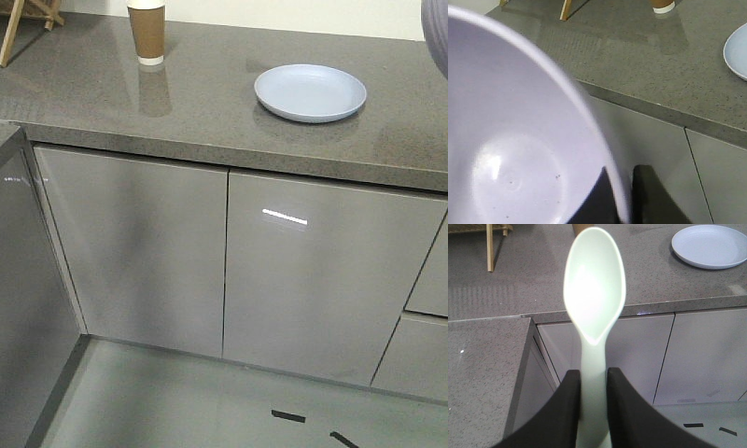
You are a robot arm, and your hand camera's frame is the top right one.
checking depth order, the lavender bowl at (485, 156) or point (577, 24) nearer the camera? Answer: The lavender bowl at (485, 156).
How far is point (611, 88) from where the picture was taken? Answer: 30.0 inches.
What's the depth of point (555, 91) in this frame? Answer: 5.3 inches.
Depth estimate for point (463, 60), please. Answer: 5.6 inches.
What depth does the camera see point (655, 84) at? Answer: 28.2 inches.
